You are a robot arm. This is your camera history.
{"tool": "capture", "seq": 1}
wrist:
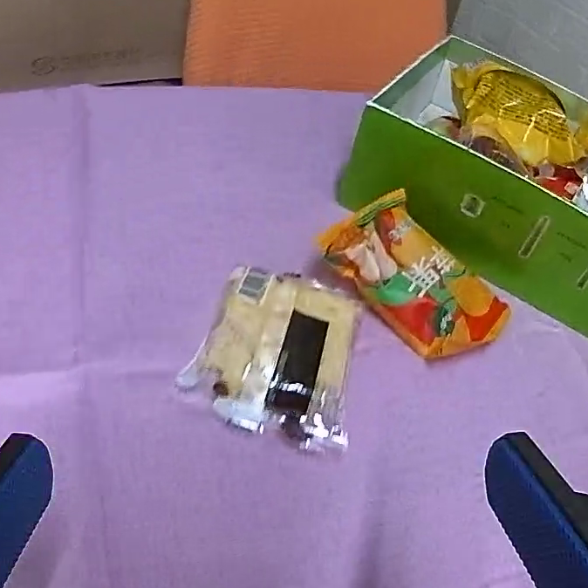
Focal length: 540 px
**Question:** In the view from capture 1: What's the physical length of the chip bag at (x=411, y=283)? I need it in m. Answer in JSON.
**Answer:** {"result_m": 0.091}

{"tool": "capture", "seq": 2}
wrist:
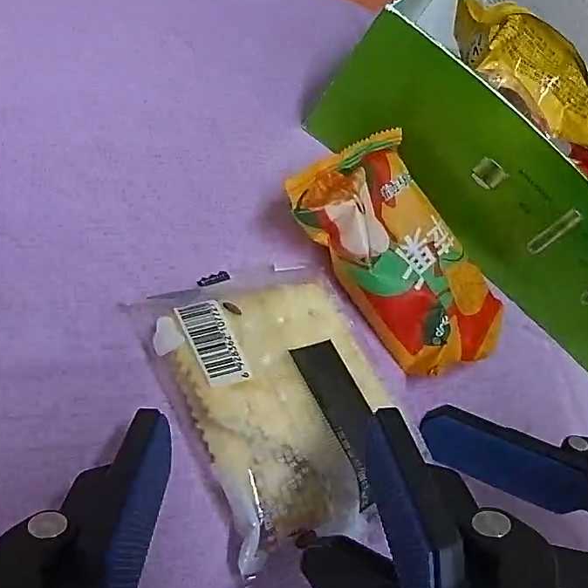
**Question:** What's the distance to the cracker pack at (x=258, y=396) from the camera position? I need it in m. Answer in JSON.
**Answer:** {"result_m": 0.134}

